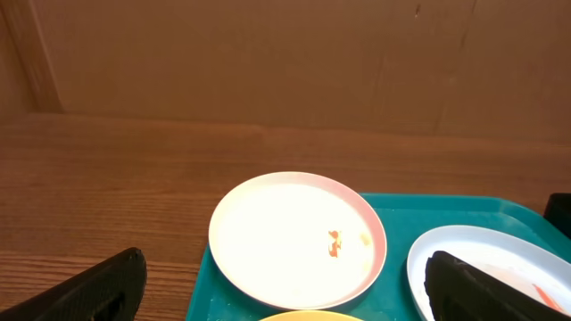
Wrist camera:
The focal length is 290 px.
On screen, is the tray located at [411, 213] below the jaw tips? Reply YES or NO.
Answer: NO.
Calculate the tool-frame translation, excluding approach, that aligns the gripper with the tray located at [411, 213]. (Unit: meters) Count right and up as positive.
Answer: (0.167, -0.160)
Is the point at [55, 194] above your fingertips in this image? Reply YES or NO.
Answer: YES.
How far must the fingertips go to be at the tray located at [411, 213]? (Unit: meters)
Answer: 0.337
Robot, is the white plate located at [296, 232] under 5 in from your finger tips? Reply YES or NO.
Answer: NO.
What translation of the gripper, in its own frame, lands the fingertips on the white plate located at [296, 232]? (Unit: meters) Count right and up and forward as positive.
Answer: (0.011, -0.146, 0.191)
